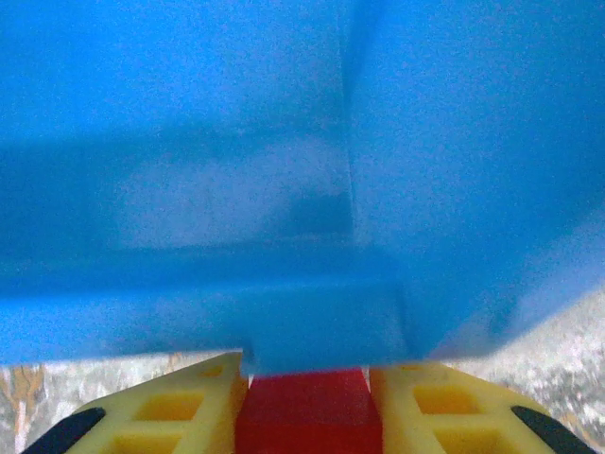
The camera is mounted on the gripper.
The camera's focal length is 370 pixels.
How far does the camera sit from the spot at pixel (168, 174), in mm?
114 mm.
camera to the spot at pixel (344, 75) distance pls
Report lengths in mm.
113 mm.
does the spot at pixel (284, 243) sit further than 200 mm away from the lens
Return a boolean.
False
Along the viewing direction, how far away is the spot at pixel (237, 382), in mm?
76 mm.
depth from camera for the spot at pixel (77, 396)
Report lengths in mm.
117 mm.
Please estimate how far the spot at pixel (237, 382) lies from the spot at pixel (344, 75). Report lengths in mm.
91 mm.
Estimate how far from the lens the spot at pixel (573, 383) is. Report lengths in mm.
115 mm.
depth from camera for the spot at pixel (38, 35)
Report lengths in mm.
114 mm.
